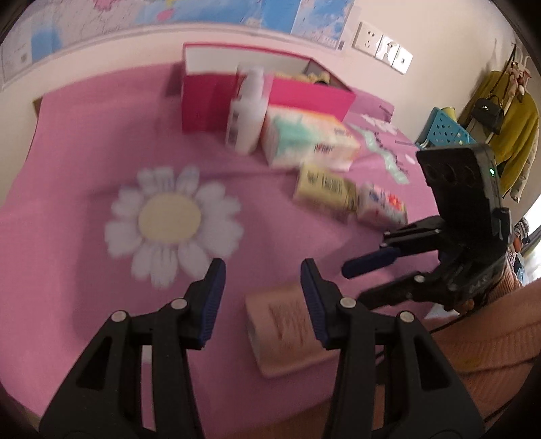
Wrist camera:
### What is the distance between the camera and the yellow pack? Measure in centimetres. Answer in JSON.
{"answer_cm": 21.8}

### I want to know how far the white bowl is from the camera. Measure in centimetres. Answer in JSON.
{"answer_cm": null}

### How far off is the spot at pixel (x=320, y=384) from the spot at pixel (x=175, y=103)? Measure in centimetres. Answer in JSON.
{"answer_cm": 43.9}

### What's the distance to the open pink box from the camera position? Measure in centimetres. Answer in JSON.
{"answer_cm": 27.2}

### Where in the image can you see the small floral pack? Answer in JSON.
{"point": [382, 204]}

